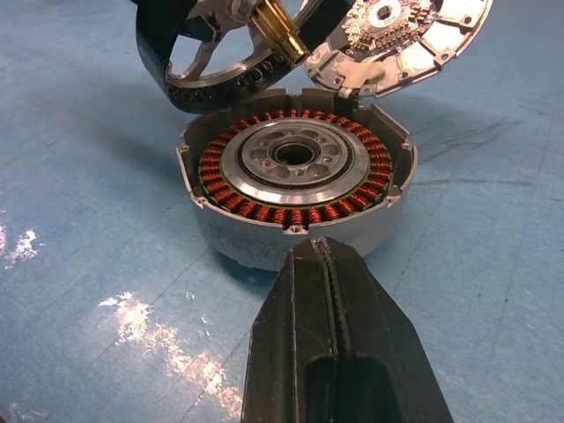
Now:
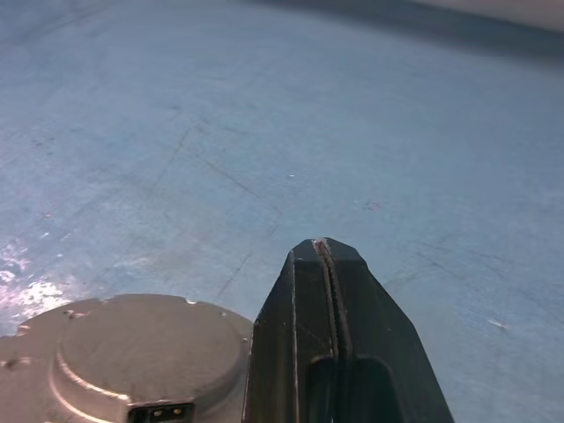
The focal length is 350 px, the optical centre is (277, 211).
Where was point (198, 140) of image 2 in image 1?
hidden
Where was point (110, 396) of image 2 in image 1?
out of view
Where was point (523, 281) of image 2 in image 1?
out of view
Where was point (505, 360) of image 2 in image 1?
out of view
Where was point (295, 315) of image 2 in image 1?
on the gripper
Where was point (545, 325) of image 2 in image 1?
out of view
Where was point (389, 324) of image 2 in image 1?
on the gripper
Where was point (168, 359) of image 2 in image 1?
out of view
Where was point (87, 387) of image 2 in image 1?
out of view
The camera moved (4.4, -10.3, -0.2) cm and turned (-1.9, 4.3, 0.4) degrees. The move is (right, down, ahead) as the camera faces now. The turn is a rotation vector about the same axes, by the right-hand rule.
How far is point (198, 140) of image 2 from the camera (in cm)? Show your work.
Same point in image 1: hidden, so can't triangulate
Estimated depth ≈ 30.8 cm
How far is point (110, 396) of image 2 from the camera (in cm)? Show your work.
Same point in image 1: out of view, so can't triangulate
Estimated depth ≈ 7.2 cm
